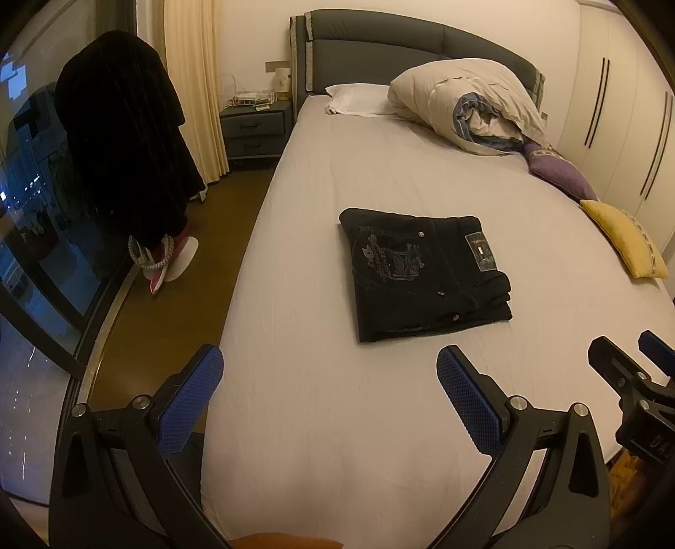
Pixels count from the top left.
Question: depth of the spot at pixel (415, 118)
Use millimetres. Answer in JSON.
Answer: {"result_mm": 1052}

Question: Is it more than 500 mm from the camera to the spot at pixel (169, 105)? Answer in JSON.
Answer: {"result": true}

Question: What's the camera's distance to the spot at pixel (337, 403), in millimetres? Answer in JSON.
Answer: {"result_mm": 278}

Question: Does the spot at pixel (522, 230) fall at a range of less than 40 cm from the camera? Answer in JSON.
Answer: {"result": false}

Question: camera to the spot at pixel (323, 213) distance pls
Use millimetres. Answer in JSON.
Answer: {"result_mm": 528}

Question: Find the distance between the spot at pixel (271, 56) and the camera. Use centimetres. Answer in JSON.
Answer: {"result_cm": 137.8}

